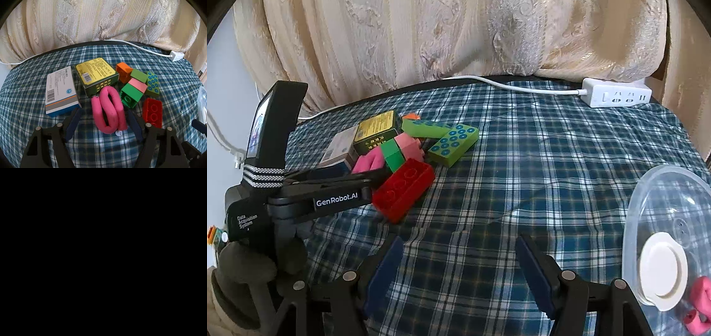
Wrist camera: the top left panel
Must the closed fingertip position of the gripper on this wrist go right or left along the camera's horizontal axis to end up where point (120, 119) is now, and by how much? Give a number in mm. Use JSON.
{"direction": "right", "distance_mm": 24}

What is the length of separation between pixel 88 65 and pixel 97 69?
0.022 meters

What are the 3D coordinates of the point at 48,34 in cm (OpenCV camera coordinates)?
(-22.2, -21.6, 20.9)

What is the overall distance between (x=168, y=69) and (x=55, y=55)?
422 millimetres

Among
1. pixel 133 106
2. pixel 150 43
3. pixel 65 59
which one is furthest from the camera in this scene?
pixel 150 43

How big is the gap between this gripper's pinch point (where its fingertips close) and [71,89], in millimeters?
66

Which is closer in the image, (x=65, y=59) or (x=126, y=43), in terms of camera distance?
(x=65, y=59)

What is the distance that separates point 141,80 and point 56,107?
0.149 metres

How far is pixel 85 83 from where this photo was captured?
0.405 ft

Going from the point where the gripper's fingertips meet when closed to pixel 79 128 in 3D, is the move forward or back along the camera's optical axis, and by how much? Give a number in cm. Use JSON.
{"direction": "back", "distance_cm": 2.0}

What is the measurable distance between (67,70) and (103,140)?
0.153 meters

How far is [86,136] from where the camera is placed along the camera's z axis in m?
0.102

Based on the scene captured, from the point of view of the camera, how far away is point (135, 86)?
122mm

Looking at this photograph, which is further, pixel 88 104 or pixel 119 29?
pixel 119 29

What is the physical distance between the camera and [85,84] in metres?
0.123

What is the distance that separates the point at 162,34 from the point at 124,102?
391 millimetres

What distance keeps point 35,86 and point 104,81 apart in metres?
0.191

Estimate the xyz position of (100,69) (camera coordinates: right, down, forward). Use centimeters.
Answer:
(-0.6, -3.2, 14.2)

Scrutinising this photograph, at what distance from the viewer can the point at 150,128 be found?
0.211 ft

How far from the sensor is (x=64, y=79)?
0.145m

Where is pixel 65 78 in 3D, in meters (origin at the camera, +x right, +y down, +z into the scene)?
(-0.077, -0.019, 0.147)

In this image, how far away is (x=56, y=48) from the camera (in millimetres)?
282

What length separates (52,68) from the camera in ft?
0.647

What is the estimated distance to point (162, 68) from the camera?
0.204m

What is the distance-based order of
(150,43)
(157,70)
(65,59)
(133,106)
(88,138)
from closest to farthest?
(88,138)
(133,106)
(157,70)
(65,59)
(150,43)

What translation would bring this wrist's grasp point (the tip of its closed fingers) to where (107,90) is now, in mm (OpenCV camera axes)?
(6, -30, 3)

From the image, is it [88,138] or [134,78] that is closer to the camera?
[88,138]
